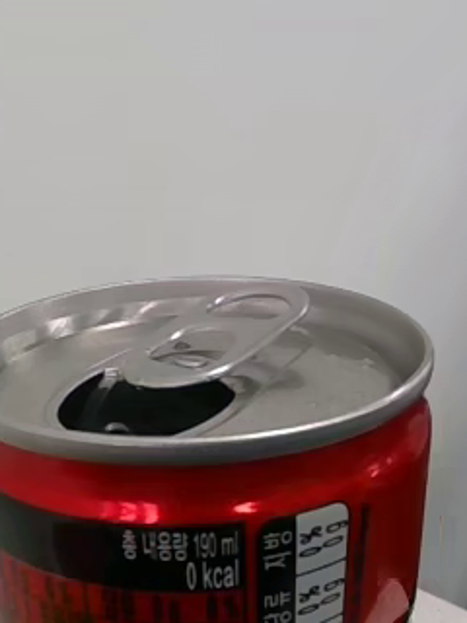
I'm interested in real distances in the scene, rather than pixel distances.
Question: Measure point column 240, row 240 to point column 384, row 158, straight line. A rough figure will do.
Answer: 17 cm

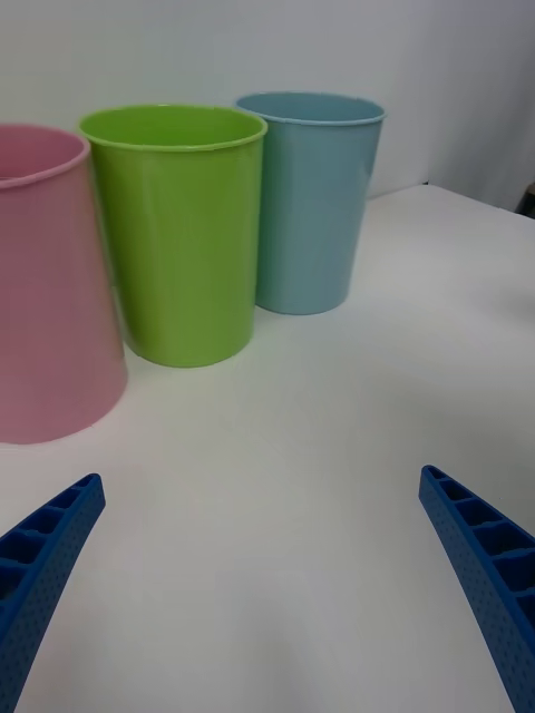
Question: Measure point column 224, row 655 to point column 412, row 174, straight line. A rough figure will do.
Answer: 94 cm

